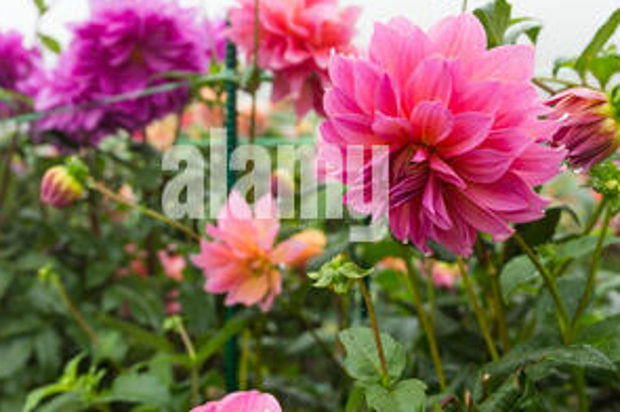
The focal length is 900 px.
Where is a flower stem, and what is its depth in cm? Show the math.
Pixel: (425, 322)
Edge pixels: (406, 259), (444, 389)
Size in the image = sqrt((444 - 406)^2 + (389 - 259)^2) = 135 px
True size ≈ 9.6 cm
Depth = focal length * true size / size in the image = 900 * 9.6 / 135 = 64.0 cm
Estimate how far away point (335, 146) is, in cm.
51.4
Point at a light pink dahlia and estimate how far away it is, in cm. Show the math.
Pixel: (440, 133)
Edge pixels: (335, 57), (539, 217)
Size in the image = sqrt((539 - 335)^2 + (217 - 57)^2) = 259 px
True size ≈ 14.5 cm
Depth = focal length * true size / size in the image = 900 * 14.5 / 259 = 50.4 cm
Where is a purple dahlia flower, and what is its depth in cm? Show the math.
Pixel: (125, 66)
Edge pixels: (40, 127), (196, 11)
Size in the image = sqrt((196 - 40)^2 + (127 - 11)^2) = 194 px
True size ≈ 19.7 cm
Depth = focal length * true size / size in the image = 900 * 19.7 / 194 = 91.4 cm
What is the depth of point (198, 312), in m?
0.86
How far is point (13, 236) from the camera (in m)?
1.10
